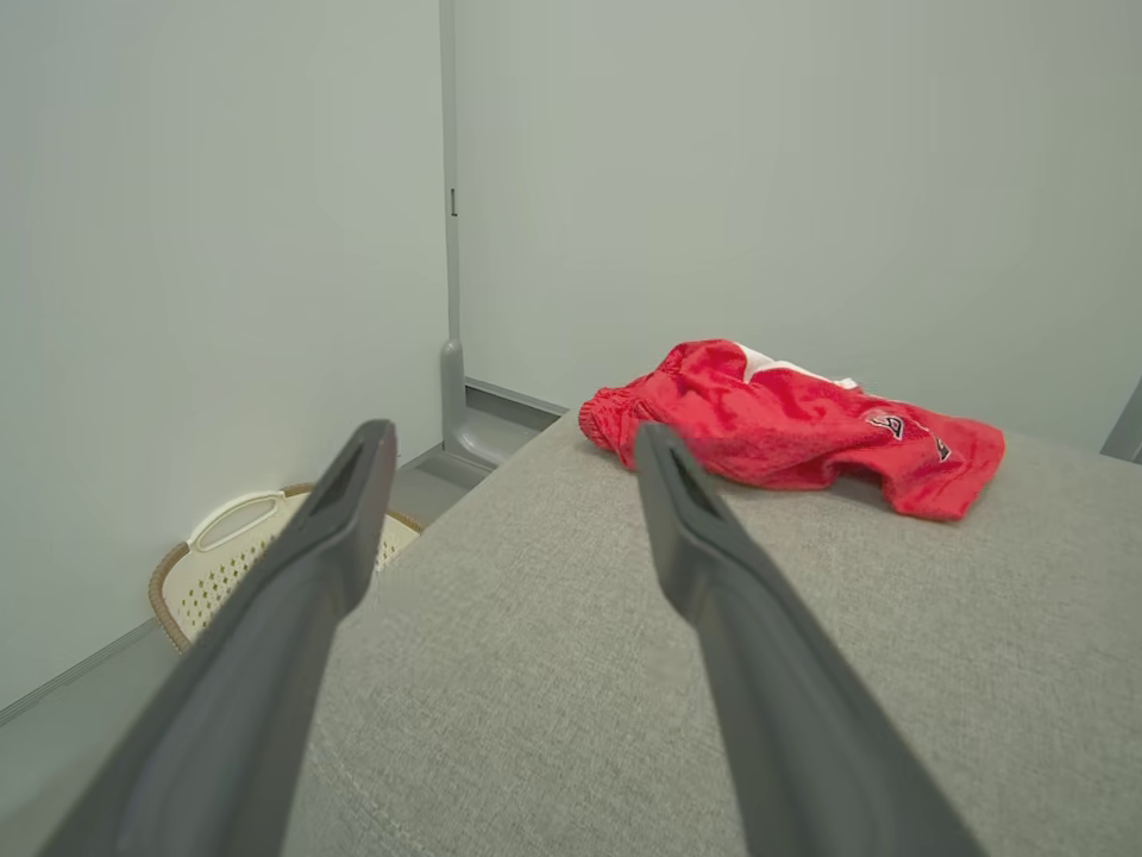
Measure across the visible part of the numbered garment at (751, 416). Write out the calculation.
Real span ≈ 26.1 cm
Edge pixels: (598, 391), (1001, 458)
Span in pixels = √((1001 − 598)² + (458 − 391)²) = 409 px
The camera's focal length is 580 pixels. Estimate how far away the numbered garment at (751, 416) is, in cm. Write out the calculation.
Distance = focal length × real span / span in pixels = 580 × 26.1 / 409 = 37.0 cm
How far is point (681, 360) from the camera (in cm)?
45.9
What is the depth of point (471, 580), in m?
0.31
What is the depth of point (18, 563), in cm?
48.1
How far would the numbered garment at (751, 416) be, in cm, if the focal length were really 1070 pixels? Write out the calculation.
Distance = focal length × real span / span in pixels = 1070 × 26.1 / 409 = 68.3 cm
